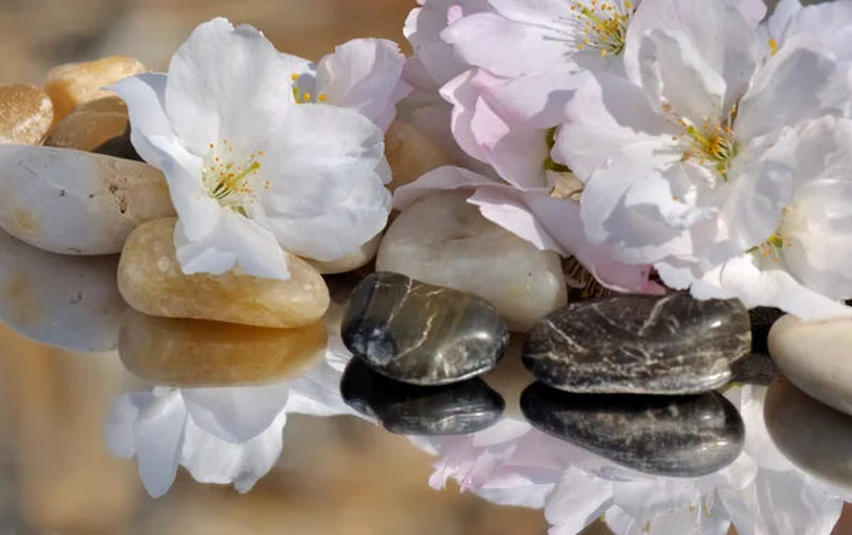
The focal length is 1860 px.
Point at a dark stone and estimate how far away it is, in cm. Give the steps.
Position in the image: (639, 344)
Edge pixels: (523, 352), (750, 338)
Span in pixels = sqrt((750 - 523)^2 + (352 - 338)^2) = 227 px
Actual span: about 3.2 cm
Distance = focal length * actual span / span in pixels = 1860 * 3.2 / 227 = 26.2 cm
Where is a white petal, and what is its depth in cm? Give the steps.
Position in the image: (323, 182)
Edge pixels: (320, 258), (327, 105)
Span in pixels = sqrt((327 - 320)^2 + (258 - 105)^2) = 153 px
Actual span: about 2.4 cm
Distance = focal length * actual span / span in pixels = 1860 * 2.4 / 153 = 29.2 cm
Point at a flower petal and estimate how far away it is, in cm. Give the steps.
Position in the image: (226, 88)
Edge pixels: (203, 155), (246, 26)
Span in pixels = sqrt((246 - 203)^2 + (155 - 26)^2) = 136 px
Actual span: about 2.1 cm
Distance = focal length * actual span / span in pixels = 1860 * 2.1 / 136 = 28.7 cm
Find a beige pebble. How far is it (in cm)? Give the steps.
Position in the image: (215, 291)
Edge pixels: (118, 267), (327, 308)
Span in pixels = sqrt((327 - 118)^2 + (308 - 267)^2) = 213 px
Actual span: about 3.2 cm
Distance = focal length * actual span / span in pixels = 1860 * 3.2 / 213 = 27.9 cm
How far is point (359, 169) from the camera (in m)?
0.291
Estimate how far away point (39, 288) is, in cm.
30.3
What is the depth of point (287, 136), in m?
0.292
